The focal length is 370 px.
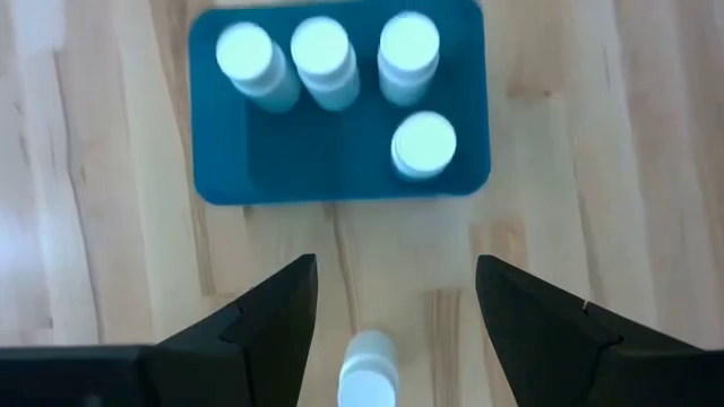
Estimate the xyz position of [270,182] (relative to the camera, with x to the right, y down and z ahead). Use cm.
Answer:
(-7.6, -2.0, 29.4)

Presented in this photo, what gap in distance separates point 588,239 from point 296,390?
0.896 ft

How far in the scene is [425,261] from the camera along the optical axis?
0.946ft

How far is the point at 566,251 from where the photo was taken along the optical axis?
28.3cm

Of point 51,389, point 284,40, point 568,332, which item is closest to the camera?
point 51,389

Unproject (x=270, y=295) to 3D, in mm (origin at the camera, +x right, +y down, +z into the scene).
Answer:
(-20, 19, 77)

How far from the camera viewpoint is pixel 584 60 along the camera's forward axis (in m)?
0.282

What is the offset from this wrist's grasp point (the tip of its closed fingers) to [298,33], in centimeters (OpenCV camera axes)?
(-5.1, -12.5, 11.2)

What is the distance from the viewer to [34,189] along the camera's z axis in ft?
1.004

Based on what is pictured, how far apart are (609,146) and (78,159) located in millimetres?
430

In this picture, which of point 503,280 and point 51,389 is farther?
point 503,280

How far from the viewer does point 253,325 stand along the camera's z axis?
0.213ft

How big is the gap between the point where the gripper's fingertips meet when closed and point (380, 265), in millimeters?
183

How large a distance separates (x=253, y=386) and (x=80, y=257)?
32.8cm

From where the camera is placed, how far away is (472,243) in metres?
0.286

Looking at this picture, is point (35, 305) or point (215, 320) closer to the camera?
point (215, 320)

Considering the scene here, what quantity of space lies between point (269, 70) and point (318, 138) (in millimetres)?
76

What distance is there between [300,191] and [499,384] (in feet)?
0.717

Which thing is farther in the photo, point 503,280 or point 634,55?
point 634,55

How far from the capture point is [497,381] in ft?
0.935

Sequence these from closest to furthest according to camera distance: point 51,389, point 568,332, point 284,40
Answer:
1. point 51,389
2. point 568,332
3. point 284,40

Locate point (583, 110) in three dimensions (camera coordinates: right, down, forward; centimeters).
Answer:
(16.9, -7.5, 28.2)

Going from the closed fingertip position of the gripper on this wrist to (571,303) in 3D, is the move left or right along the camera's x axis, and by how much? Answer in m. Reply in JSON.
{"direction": "right", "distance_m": 0.032}

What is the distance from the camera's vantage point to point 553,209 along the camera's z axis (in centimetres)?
28.3

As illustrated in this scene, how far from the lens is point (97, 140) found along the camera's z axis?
303 millimetres

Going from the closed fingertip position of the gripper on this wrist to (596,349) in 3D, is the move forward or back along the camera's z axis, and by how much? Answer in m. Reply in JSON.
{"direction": "back", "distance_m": 0.051}
